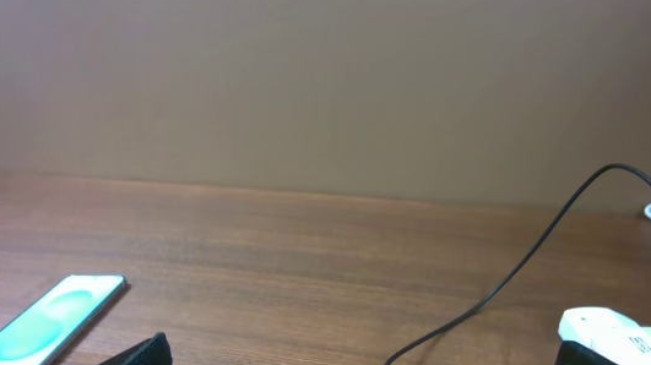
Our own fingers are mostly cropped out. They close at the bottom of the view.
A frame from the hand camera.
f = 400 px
Which way must you shift to be aligned with the phone: left or right?
Answer: Left, as far as I can tell.
find the forward offset of the phone from the fingertips along the gripper's axis
Report lengths in centimeters.
Answer: Roughly 16.9 cm.
